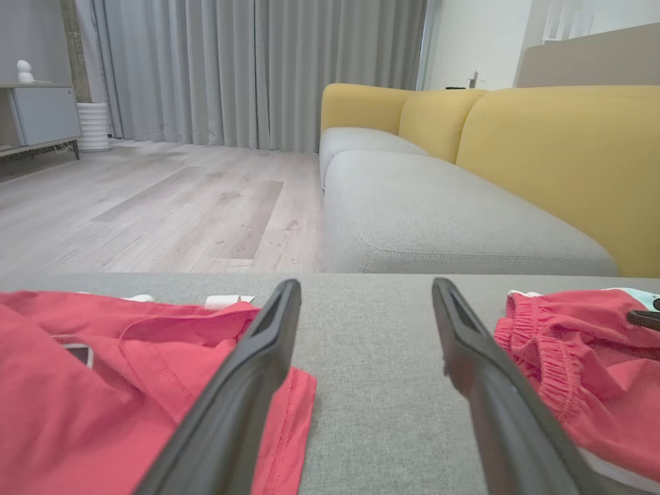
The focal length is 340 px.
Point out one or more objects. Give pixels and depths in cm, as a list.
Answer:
- grey seat (433, 220): 65.5 cm
- yellow sofa (612, 172): 68.8 cm

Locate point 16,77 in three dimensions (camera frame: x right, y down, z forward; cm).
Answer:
(-204.0, -111.1, 232.9)

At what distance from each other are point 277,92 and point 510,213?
310.1cm

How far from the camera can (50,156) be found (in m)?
2.560

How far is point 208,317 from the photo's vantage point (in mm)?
250

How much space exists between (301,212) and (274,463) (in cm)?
162.7

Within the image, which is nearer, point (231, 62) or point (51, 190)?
point (51, 190)

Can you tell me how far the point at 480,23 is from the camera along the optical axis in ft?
6.593

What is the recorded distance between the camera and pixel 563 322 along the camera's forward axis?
0.227 m

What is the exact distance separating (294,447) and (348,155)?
129.6 cm

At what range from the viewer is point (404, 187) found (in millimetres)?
852

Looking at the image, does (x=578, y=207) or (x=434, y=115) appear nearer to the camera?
(x=578, y=207)

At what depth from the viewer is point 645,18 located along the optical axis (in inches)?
45.75

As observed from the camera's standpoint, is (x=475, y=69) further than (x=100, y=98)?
No

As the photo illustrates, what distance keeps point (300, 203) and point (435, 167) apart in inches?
33.83

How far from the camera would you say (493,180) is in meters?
1.197

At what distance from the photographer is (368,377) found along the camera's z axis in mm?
234

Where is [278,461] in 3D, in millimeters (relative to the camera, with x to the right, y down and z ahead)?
(-27, 114, 176)
